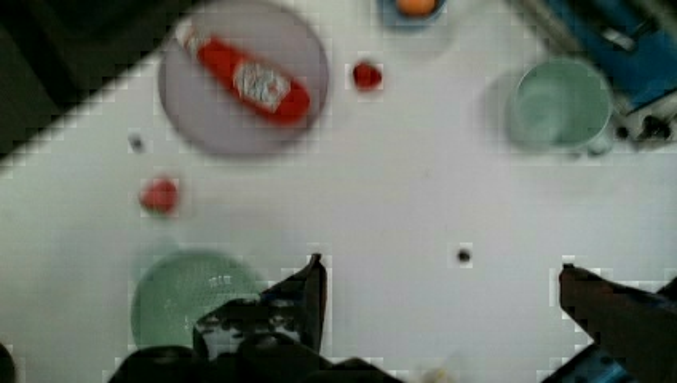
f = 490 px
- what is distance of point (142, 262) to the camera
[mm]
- Roughly 655 mm.
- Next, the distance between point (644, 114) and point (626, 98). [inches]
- Somewhere around 1.2 in.
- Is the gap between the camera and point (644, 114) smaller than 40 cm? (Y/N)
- N
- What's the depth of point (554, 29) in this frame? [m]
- Around 0.657 m.
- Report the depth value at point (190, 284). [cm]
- Approximately 63.6 cm.
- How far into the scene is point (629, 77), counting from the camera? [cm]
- Point (629, 77) sits about 63.4 cm away.
